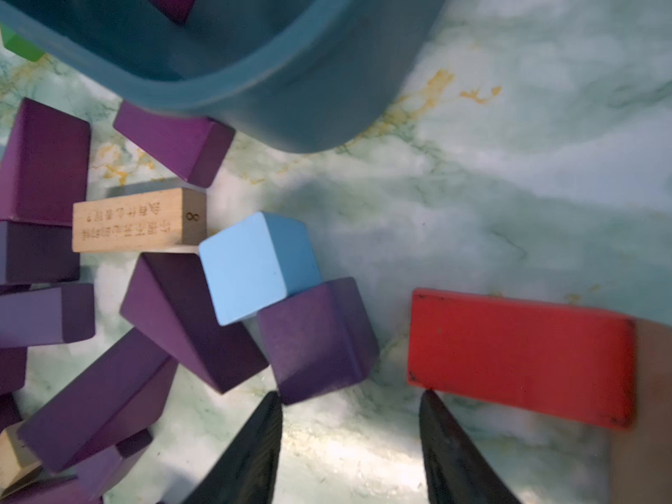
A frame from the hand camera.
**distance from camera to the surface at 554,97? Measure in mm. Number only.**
98

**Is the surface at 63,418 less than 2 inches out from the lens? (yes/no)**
no

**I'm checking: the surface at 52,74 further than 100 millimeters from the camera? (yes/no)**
yes

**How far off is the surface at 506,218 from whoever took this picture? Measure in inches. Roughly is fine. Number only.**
4

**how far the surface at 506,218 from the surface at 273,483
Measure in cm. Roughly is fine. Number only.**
12

